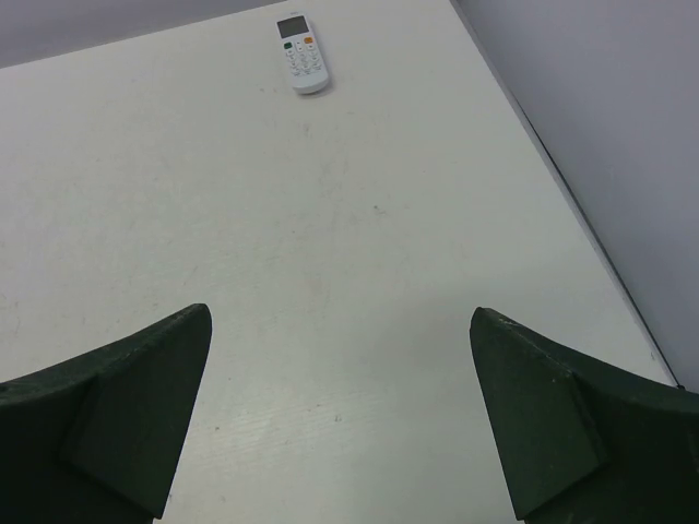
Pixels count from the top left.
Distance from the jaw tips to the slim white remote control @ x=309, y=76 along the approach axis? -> 41.8 centimetres
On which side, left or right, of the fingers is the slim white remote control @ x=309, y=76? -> left
